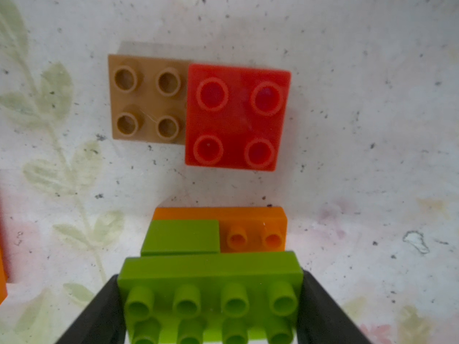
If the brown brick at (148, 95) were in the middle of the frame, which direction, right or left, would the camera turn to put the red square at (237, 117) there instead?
Right.
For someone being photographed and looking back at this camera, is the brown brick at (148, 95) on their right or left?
Right.
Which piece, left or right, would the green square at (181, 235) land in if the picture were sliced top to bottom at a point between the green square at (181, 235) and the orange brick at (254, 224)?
Left.
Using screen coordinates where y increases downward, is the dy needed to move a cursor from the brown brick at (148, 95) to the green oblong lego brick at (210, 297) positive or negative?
Positive.
